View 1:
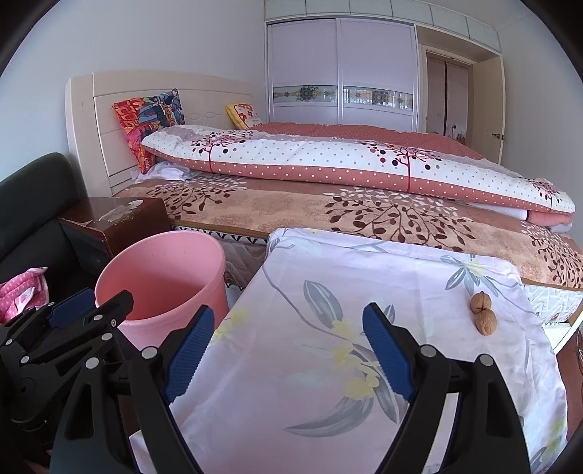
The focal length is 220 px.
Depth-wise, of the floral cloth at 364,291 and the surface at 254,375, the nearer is the surface at 254,375.
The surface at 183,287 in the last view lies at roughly 422mm from the camera.
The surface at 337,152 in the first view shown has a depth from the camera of 572mm.
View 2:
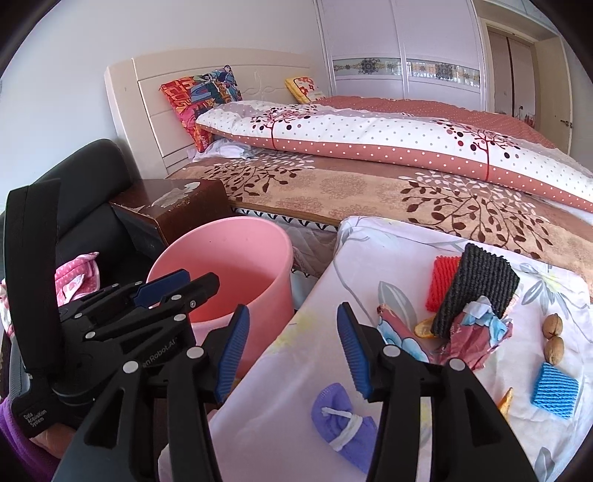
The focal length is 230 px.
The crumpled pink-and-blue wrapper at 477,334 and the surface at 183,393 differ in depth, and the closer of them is the surface at 183,393.
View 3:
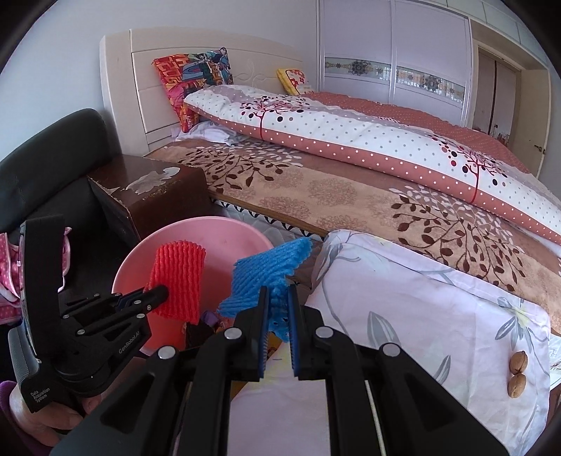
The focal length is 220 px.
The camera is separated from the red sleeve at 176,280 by 209mm.
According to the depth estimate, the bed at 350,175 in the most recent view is 472mm from the camera.
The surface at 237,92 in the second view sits 906mm from the camera.
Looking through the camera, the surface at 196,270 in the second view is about 387mm away.
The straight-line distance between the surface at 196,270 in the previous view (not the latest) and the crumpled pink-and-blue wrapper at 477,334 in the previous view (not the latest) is 417mm.
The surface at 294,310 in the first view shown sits 271mm from the camera.
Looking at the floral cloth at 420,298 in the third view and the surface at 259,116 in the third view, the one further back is the surface at 259,116 in the third view.
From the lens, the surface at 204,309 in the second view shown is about 411mm away.
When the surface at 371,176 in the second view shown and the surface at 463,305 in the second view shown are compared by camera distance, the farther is the surface at 371,176 in the second view shown.
